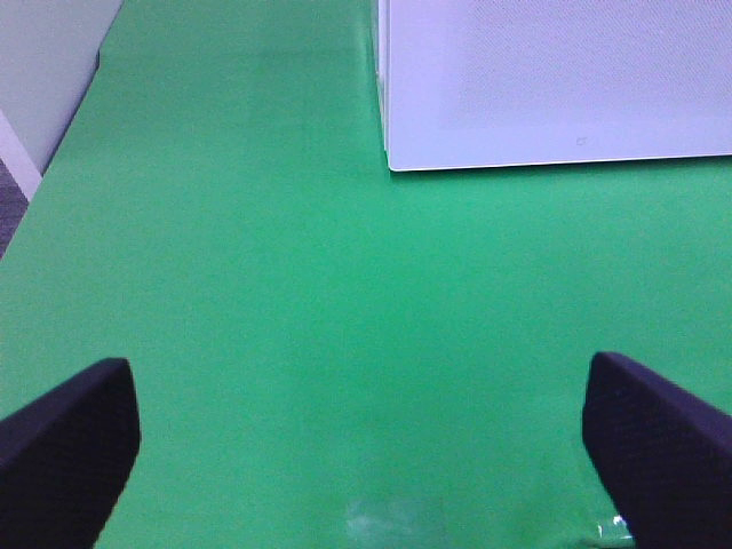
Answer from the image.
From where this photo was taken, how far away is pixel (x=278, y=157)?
58.9 centimeters
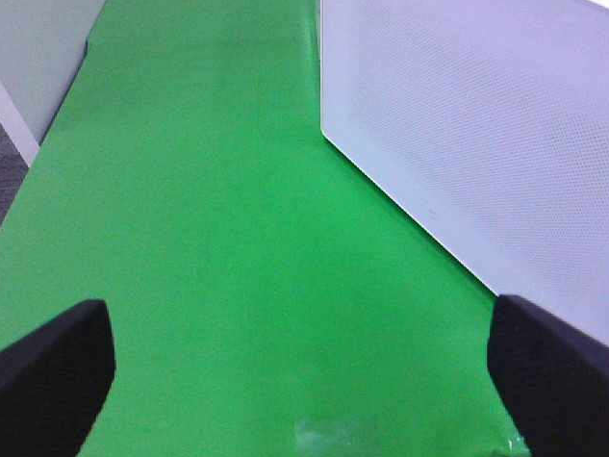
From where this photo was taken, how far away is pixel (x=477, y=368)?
37.1 centimeters
